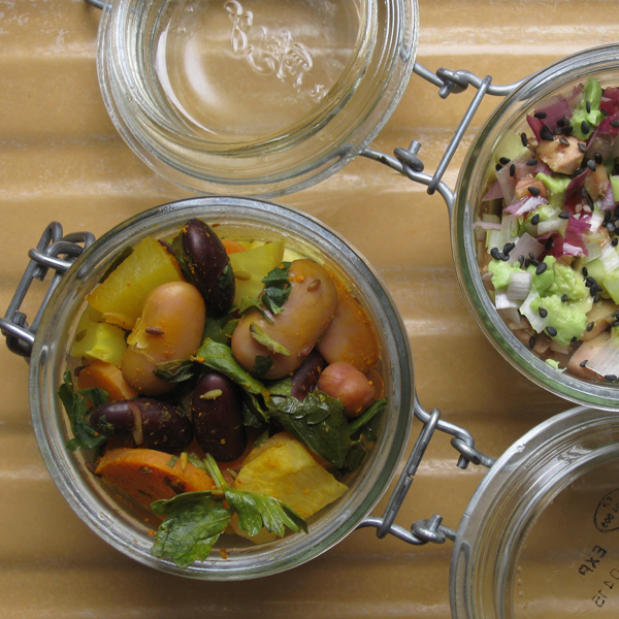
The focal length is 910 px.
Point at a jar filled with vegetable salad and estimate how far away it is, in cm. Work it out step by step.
Pixel: (222, 387)
Endpoints: (175, 204), (268, 573)
Apparent size = sqrt((268 - 175)^2 + (573 - 204)^2) = 381 px
Actual size ≈ 8.3 cm
Depth = focal length * actual size / apparent size = 910 * 8.3 / 381 = 19.8 cm
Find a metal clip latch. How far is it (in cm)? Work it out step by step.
Pixel: (408, 477)
Endpoints: (400, 539), (451, 423)
Apparent size = sqrt((451 - 400)^2 + (539 - 423)^2) = 127 px
Actual size ≈ 2.9 cm
Depth = focal length * actual size / apparent size = 910 * 2.9 / 127 = 20.8 cm
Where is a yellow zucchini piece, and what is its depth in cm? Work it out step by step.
Pixel: (134, 283)
Endpoints: (103, 319), (166, 250)
Apparent size = sqrt((166 - 103)^2 + (319 - 250)^2) = 93 px
Actual size ≈ 2.0 cm
Depth = focal length * actual size / apparent size = 910 * 2.0 / 93 = 19.6 cm
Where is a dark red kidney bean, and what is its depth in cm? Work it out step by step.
Pixel: (144, 424)
Endpoints: (91, 414), (192, 433)
Apparent size = sqrt((192 - 91)^2 + (433 - 414)^2) = 103 px
Actual size ≈ 2.1 cm
Depth = focal length * actual size / apparent size = 910 * 2.1 / 103 = 18.6 cm
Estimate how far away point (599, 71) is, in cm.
21.6
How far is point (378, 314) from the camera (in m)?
0.209
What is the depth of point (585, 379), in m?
0.212
